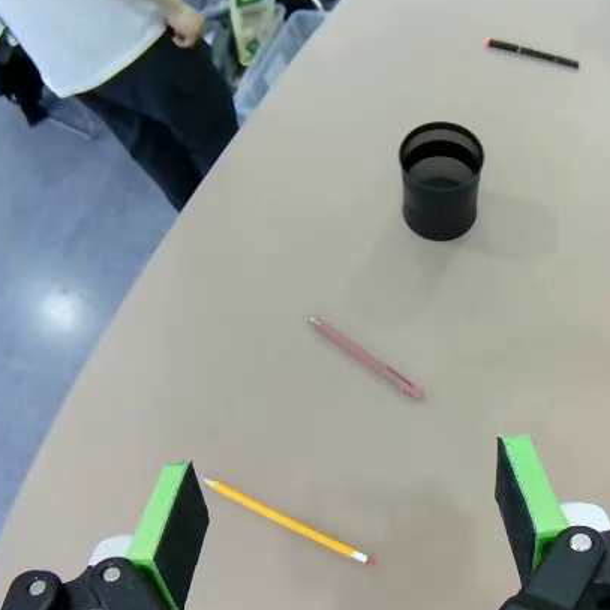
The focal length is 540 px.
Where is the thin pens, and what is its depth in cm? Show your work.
Location: (369, 360)
Edge pixels: (309, 319), (423, 399)
Apparent size = √((423 − 309)² + (399 − 319)²) = 139 px
Real size ≈ 14.3 cm
Depth = focal length × real size ÷ apparent size = 540 × 14.3 ÷ 139 = 55.6 cm
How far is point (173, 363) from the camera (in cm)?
57.3
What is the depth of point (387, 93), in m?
0.665
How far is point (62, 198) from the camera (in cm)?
194.7
